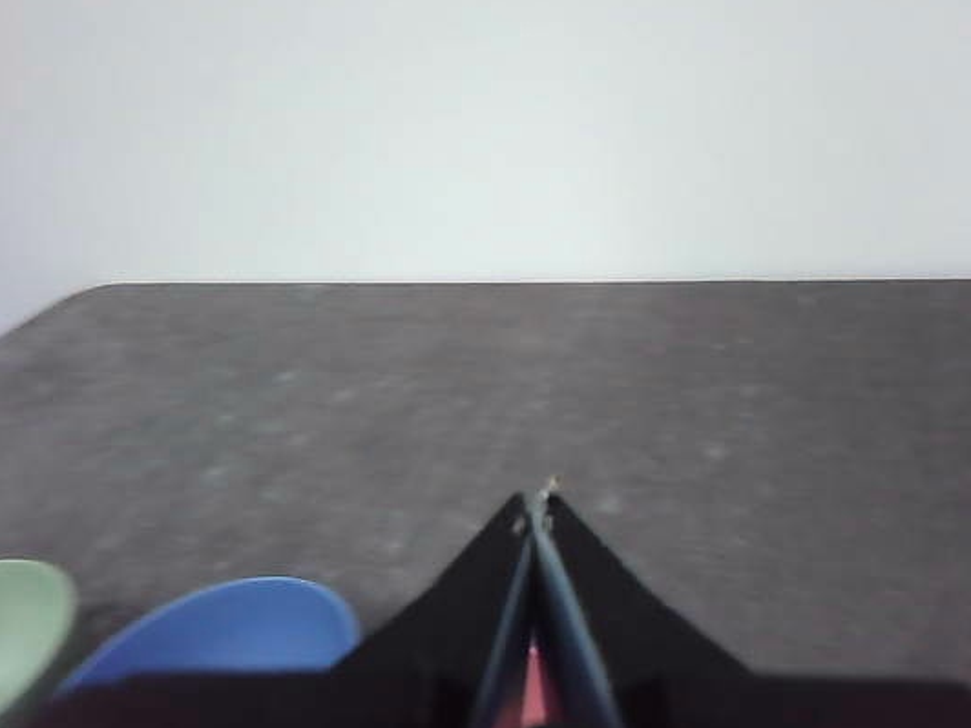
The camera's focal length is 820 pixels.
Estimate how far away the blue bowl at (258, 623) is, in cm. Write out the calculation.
True size ≈ 12.4 cm
Opposite edges: (109, 640), (354, 617)
Apparent size = √((354 − 109)² + (640 − 617)²) = 246 px
Depth = focal length × true size / apparent size = 820 × 12.4 / 246 = 41.3 cm
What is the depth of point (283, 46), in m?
0.80
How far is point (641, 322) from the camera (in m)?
0.75
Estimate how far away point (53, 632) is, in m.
0.45
